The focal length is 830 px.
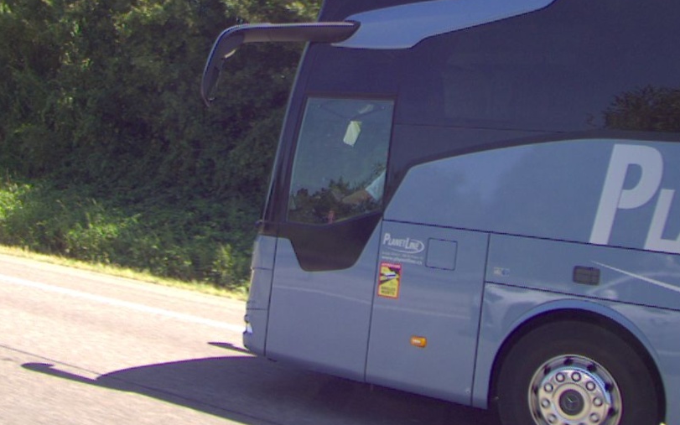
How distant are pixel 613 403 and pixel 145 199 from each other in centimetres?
1741

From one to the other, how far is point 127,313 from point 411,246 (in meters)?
5.76

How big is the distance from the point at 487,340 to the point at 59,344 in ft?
14.0

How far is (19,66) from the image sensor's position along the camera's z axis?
26.1 metres

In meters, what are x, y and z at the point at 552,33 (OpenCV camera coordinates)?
(1.46, -1.20, 5.86)

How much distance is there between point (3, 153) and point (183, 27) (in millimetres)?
7798

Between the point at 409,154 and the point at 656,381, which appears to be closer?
the point at 656,381

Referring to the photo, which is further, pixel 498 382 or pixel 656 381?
pixel 498 382

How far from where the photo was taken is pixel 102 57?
23100 mm

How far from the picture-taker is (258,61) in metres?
21.0

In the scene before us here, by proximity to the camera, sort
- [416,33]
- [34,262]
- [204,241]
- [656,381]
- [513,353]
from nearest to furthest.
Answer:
[656,381]
[513,353]
[416,33]
[34,262]
[204,241]

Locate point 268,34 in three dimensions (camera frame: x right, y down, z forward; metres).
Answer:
(-1.78, -4.19, 20.22)

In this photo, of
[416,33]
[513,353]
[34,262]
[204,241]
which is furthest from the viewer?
[204,241]

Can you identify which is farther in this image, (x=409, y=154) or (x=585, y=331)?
(x=409, y=154)

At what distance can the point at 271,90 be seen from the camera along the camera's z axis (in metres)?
20.8

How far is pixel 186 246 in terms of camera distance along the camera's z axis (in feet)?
59.6

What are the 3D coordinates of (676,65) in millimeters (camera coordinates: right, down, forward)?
(2162, -914, 5535)

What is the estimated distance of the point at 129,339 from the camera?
861 centimetres

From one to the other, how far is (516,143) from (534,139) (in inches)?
5.7

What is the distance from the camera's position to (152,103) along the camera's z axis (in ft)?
71.6

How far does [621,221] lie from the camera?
5512mm

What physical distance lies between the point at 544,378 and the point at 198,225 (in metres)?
14.9

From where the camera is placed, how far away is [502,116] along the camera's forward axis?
5952 mm
